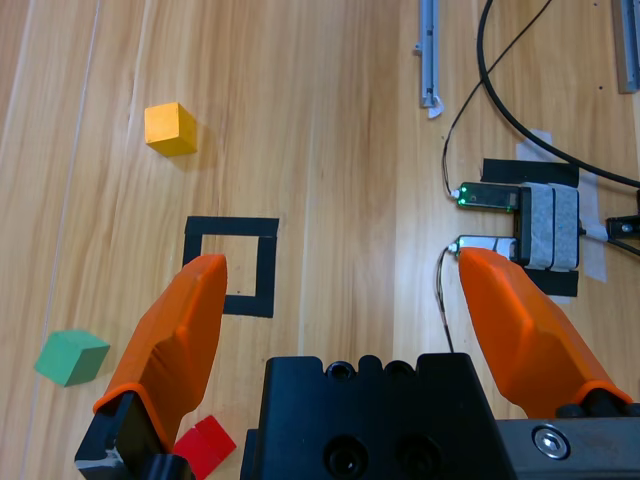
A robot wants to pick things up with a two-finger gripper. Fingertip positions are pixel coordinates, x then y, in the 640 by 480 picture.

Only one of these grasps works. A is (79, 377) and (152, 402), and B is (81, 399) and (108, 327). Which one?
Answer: B

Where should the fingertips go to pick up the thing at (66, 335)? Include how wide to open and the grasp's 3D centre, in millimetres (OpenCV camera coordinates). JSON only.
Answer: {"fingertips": [[71, 391], [105, 328]], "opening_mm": 72, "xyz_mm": [-239, 121, 404]}

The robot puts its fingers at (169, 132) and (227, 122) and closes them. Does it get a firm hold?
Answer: No

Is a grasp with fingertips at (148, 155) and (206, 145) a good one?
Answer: Yes

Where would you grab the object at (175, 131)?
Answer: [[143, 133], [209, 128]]

